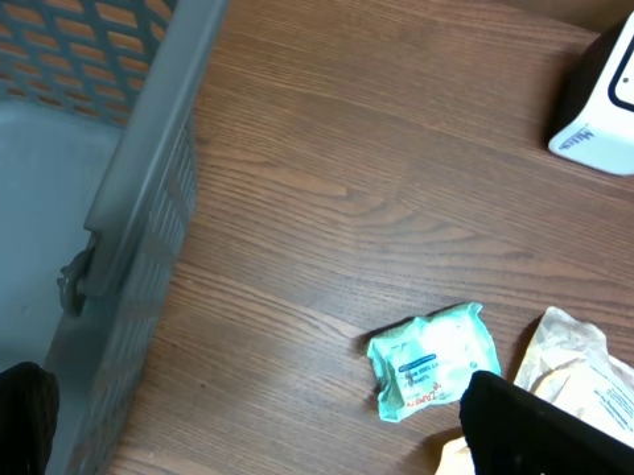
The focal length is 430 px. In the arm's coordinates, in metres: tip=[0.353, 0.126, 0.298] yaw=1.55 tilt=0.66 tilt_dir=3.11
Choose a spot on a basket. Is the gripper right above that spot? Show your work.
Basket: at (148, 172)
Spot straight below the gripper: (249, 341)
Gap right in the picture ~ -0.039 m
Gap up in the picture ~ 0.070 m
Picture right, in the arm's axes = (cos(yaw), sin(yaw)) = (cos(1.55), sin(1.55)) = (0.021, 1.000)
Picture up, in the arm's axes = (-sin(yaw), cos(yaw)) = (-1.000, 0.021)
Move = gap right * picture right + gap up * picture up = -0.039 * (0.021, 1.000) + 0.070 * (-1.000, 0.021) = (-0.071, -0.038) m
Target = tip + move = (0.353, 0.126) + (-0.071, -0.038) = (0.282, 0.088) m
Distance to move = sqrt((-0.071)**2 + (-0.038)**2) = 0.081 m
Lined up (within 0.02 m)? 0.081 >= 0.02, so no
